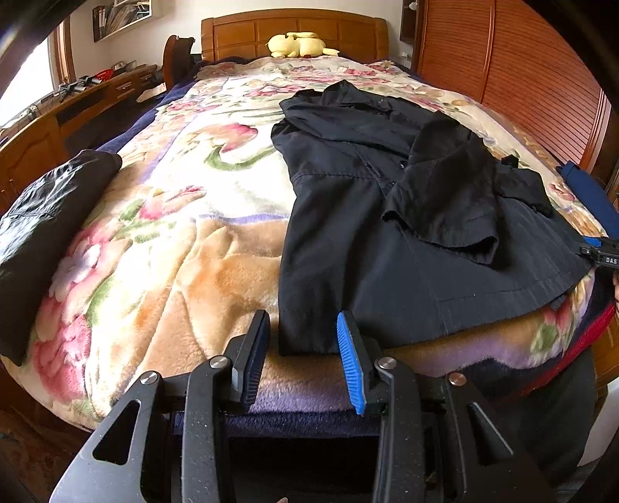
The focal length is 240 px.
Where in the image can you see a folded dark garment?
(50, 216)

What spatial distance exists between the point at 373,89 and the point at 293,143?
627 millimetres

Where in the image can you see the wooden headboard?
(240,33)

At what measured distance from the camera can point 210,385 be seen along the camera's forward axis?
0.207 feet

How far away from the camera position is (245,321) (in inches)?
4.73

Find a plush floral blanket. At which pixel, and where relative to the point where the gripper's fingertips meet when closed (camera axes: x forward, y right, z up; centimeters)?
[185,247], offset (3.3, -8.8, 4.4)

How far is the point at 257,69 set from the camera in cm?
100.7

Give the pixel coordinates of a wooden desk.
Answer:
(77,101)

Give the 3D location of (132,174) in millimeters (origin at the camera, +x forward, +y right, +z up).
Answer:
(295, -277, 138)

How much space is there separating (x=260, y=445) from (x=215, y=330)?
0.067 meters

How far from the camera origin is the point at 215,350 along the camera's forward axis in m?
0.108

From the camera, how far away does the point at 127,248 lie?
0.173 m

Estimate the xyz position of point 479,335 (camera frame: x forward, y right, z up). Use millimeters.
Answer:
(122, 117, -50)

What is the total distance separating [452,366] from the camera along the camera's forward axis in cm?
11.3

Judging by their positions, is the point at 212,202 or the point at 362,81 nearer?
the point at 212,202

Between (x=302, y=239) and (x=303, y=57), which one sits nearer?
(x=302, y=239)

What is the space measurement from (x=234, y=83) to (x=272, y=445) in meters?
1.107

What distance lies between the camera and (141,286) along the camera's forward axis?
0.458ft

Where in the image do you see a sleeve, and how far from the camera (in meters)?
(444,193), 0.187 meters

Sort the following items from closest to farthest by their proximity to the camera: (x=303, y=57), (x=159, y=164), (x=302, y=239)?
(x=302, y=239), (x=159, y=164), (x=303, y=57)

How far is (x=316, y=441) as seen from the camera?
97 millimetres

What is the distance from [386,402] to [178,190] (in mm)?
290

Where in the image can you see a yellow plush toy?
[298,44]
